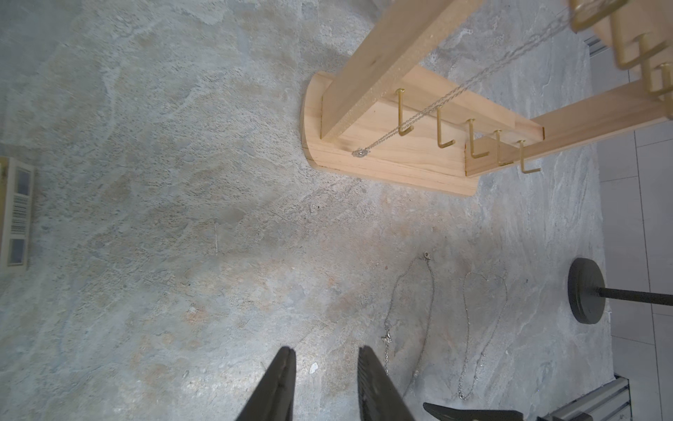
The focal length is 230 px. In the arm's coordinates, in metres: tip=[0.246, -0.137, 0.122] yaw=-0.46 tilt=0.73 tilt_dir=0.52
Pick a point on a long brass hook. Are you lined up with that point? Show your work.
Long brass hook: at (501, 164)
Where the gripper would land if lowered straight down: (266, 301)
Error right in the image ~ 0.212 m
Error up in the image ~ 0.118 m
Image right, in the arm's axes = (cos(yaw), sin(yaw)) = (cos(-0.46), sin(-0.46)) = (0.896, -0.444)
Image up, in the arm's axes = (-sin(yaw), cos(yaw)) = (0.444, 0.896)
Move = error right * image right + error up * image up = 0.212 * (0.896, -0.444) + 0.118 * (0.444, 0.896) = (0.242, 0.012) m
Goal = tip + move = (0.246, -0.137) + (0.242, 0.012) = (0.488, -0.125) m
Distance to move = sqrt(0.242**2 + 0.012**2) = 0.242 m
Lined up (within 0.02 m)? 0.242 >= 0.02, so no
